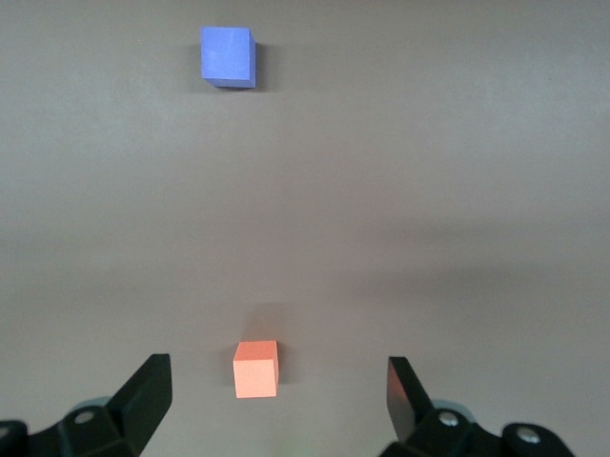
Operator: Let me know the depth of the orange block located at (254, 368).
Robot: 544 millimeters.
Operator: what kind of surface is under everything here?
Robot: plain grey surface
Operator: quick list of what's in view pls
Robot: blue block, orange block, black gripper fingers
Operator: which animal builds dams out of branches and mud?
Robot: the beaver
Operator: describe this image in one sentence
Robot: A blue block and an orange block sit on a plain grey surface, with two black gripper fingers at the bottom edge.
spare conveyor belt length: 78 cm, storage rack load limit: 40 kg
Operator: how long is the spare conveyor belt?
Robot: The spare conveyor belt is 78 cm long.
